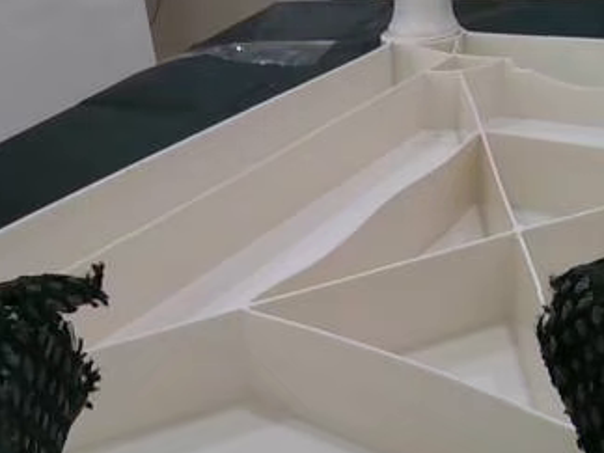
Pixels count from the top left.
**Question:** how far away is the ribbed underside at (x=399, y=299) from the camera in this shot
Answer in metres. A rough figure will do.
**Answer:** Depth: 0.22 metres.

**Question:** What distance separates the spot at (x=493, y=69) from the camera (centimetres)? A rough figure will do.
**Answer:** It's roughly 39 centimetres from the lens.

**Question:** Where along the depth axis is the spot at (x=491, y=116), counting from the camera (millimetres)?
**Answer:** Somewhere near 394 millimetres.

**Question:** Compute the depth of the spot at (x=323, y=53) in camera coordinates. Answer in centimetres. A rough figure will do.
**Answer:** The depth is 58 centimetres.

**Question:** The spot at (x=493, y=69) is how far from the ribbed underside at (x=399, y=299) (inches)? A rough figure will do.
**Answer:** Roughly 8 inches in a straight line.

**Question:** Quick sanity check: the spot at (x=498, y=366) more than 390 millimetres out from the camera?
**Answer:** No

